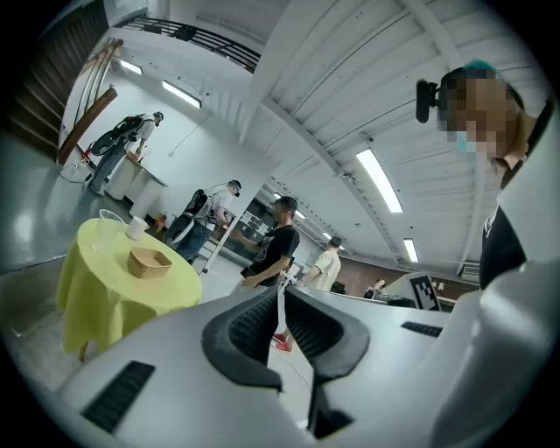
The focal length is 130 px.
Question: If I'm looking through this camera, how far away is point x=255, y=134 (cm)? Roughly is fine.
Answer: 237

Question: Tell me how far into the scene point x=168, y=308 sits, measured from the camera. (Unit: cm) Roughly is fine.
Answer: 29

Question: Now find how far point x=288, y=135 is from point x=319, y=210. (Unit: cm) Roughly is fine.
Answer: 237

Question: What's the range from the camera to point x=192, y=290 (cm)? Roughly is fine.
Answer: 47

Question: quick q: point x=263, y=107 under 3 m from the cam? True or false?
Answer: true

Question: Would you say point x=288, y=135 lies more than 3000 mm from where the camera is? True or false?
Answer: false

